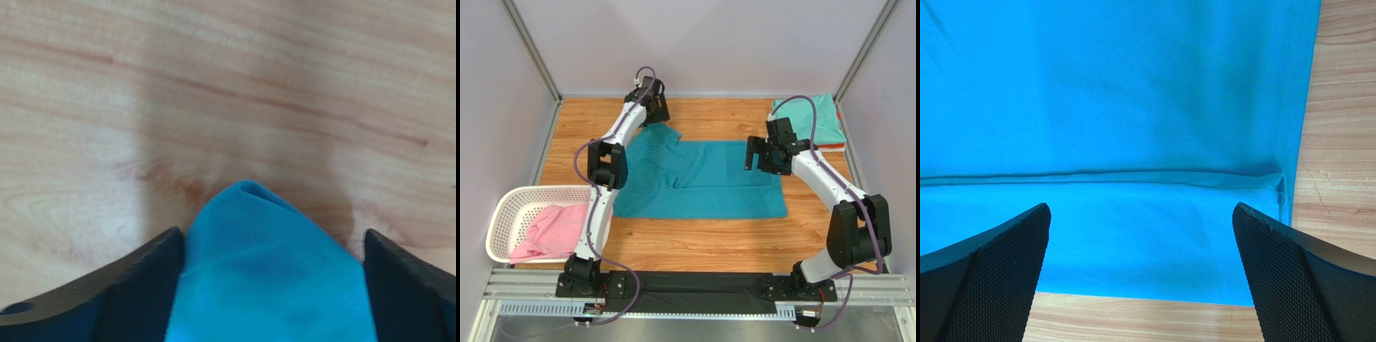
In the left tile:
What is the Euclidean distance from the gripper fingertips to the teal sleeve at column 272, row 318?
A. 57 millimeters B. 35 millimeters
B.
